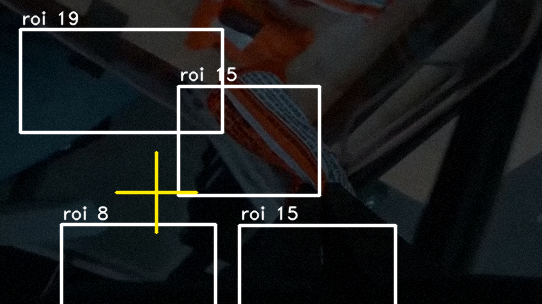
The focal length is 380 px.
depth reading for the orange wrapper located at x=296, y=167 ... 10.8 cm.
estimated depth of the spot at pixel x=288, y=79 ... 29.4 cm.
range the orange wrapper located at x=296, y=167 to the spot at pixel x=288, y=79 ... 19.6 cm.
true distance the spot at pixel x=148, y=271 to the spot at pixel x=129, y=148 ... 78.5 cm.
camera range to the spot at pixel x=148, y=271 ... 183.0 cm.
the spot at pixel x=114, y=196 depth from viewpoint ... 147.1 cm.
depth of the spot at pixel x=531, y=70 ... 17.6 cm.
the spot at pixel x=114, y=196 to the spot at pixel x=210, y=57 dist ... 133.3 cm.
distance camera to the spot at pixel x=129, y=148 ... 130.4 cm.
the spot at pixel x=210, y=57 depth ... 28.4 cm.
